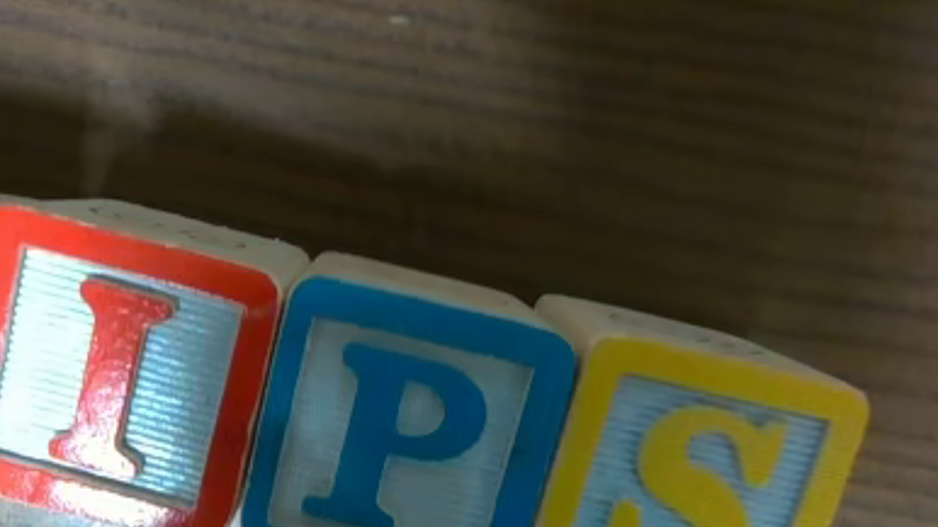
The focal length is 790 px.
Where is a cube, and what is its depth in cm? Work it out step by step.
Location: (710, 435)
Edge pixels: (560, 447), (831, 515)
Size in the image = √((831 - 560)² + (515 - 447)²) = 279 px
Physical size ≈ 3.0 cm
Distance = focal length · physical size / size in the image = 790 · 3.0 / 279 = 8.5 cm
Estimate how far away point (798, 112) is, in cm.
10.2
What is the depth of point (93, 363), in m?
0.079
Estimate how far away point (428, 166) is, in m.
0.104
